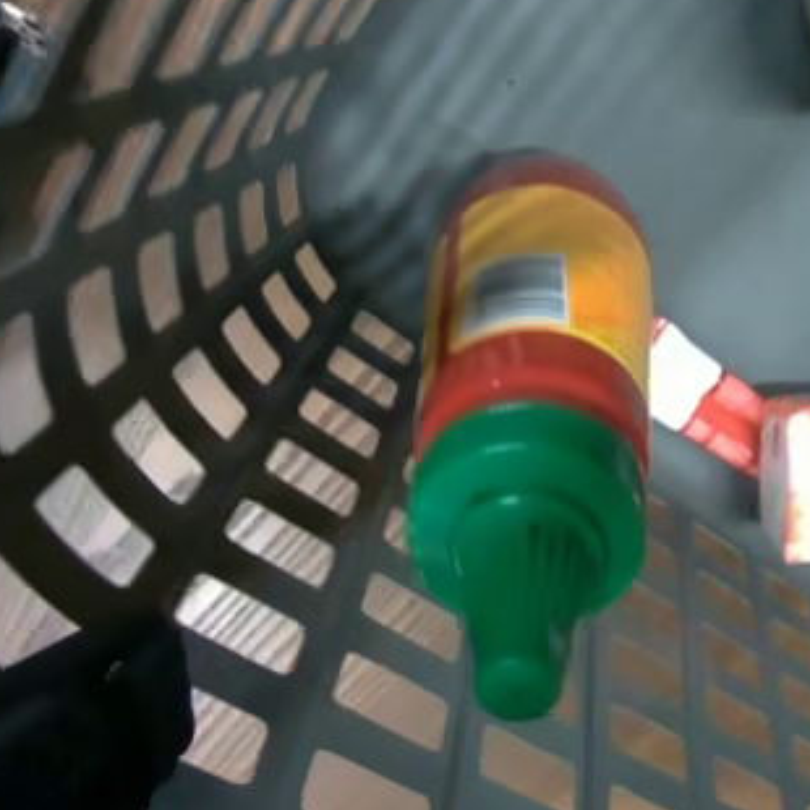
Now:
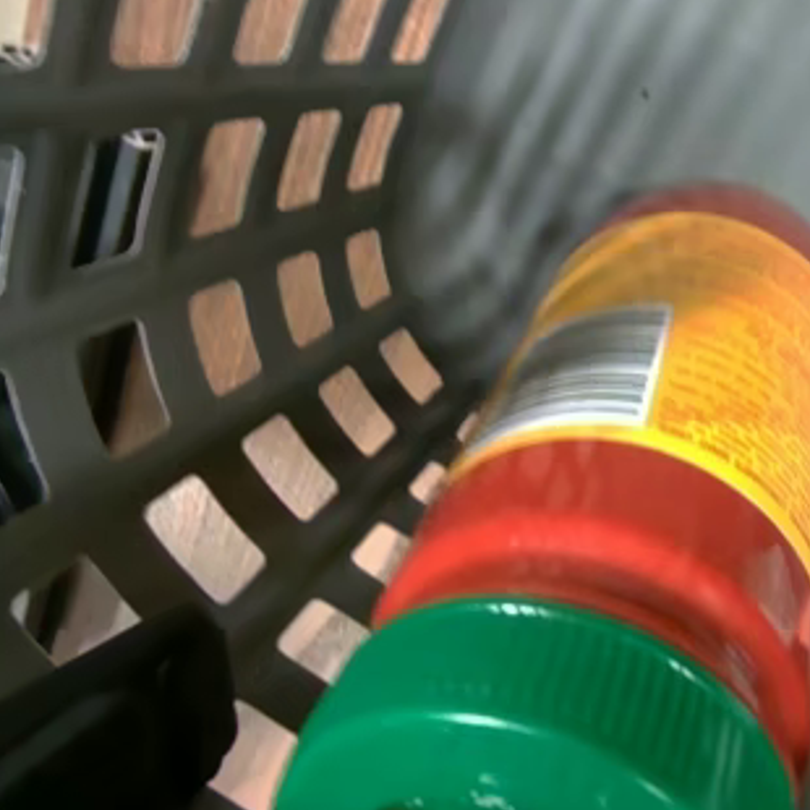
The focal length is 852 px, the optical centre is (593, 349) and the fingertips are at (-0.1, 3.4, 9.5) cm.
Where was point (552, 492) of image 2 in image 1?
[532, 357]
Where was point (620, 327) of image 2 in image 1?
[537, 266]
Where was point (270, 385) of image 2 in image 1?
[235, 283]
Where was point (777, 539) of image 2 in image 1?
[637, 388]
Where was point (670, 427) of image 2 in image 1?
[582, 326]
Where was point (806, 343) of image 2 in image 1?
[633, 282]
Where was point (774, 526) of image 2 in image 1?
[635, 382]
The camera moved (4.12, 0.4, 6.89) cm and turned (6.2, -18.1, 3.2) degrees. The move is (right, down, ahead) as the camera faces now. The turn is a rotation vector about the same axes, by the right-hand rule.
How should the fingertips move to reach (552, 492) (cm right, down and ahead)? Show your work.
Match in image 1: (532, 357)
Lens distortion: small
Corrected for the turn = (532, 357) rotated by (-6.2, 18.1, -3.2) degrees = (809, 448)
Parallax in x = 809 − 552 = 257 px
Pixels from centre = 809 − 593 = 216 px
Depth = (focal length × move right − pixels from centre × move ahead) / parallax = (852 × 4.12 − 216 × 6.89) / 257 = (3510.24 − 1488.24) / 257 = 2022 / 257 = 7.9 cm
Right of the camera = (x − centre x) × depth / focal length = (552 − 593) × 7.9 / 852 = -0.4 cm
Down from the camera = (y − centre y) × depth / focal length = (492 − 349) × 7.9 / 852 = 1.3 cm
Offset = (right, down, depth) − fingertips = (-0.4, 1.3, 7.9) − (-0.1, 3.4, 9.5) = (-0.3, -2.1, -1.6) cm
Is that point where the fingertips would close? no
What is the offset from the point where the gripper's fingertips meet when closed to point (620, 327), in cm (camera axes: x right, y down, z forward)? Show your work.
Match in image 1: (537, 266)
Lens distortion: small
Corrected for the turn = (537, 266) rotated by (-6.2, 18.1, -3.2) degrees = (808, 354)
Parallax in x = 808 − 620 = 188 px
Pixels from centre = 808 − 593 = 215 px
Depth = (focal length × move right − pixels from centre × move ahead) / parallax = (852 × 4.12 − 215 × 6.89) / 188 = (3510.24 − 1481.35) / 188 = 2028.89 / 188 = 10.8 cm
Right of the camera = (x − centre x) × depth / focal length = (620 − 593) × 10.8 / 852 = 0.3 cm
Down from the camera = (y − centre y) × depth / focal length = (327 − 349) × 10.8 / 852 = -0.3 cm
Offset = (right, down, depth) − fingertips = (0.3, -0.3, 10.8) − (-0.1, 3.4, 9.5) = (0.4, -3.7, 1.3) cm
Is that point where the fingertips would close? no
